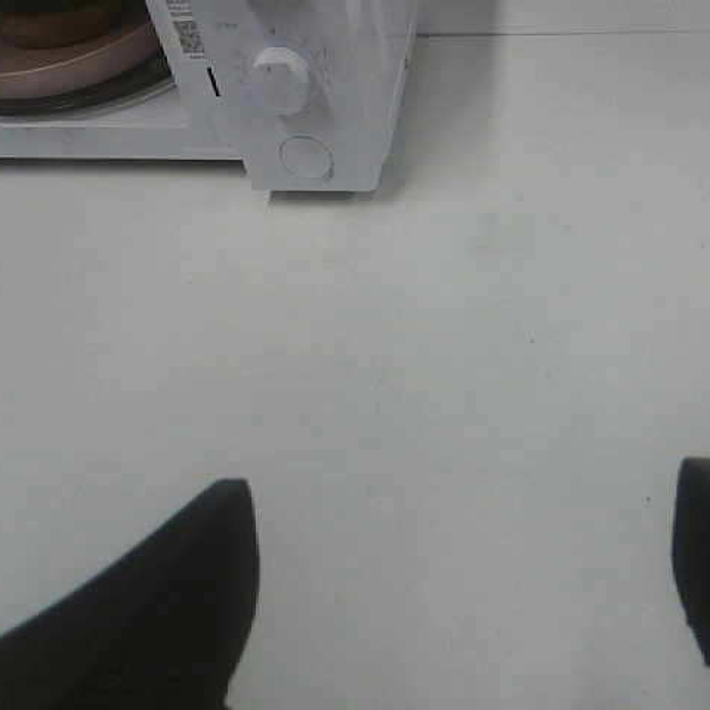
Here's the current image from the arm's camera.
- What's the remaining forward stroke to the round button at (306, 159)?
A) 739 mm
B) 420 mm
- B
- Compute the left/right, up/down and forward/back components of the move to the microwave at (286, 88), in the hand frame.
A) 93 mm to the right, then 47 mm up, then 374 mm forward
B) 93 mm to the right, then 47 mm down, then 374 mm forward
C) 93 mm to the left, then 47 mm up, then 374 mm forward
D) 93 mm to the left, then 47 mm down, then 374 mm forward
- C
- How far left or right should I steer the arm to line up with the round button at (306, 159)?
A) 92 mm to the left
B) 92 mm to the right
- A
